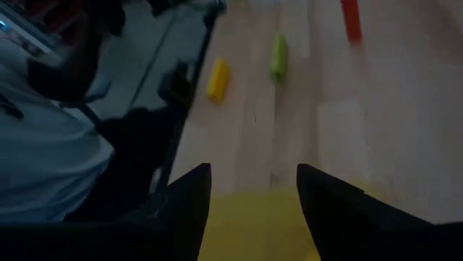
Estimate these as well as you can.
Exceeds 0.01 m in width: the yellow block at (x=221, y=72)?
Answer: yes
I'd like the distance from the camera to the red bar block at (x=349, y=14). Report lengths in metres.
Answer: It's roughly 0.251 m from the lens.
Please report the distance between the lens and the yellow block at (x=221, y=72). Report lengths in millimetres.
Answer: Looks like 369 mm.
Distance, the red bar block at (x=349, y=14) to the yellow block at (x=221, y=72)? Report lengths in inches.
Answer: roughly 7.5 in
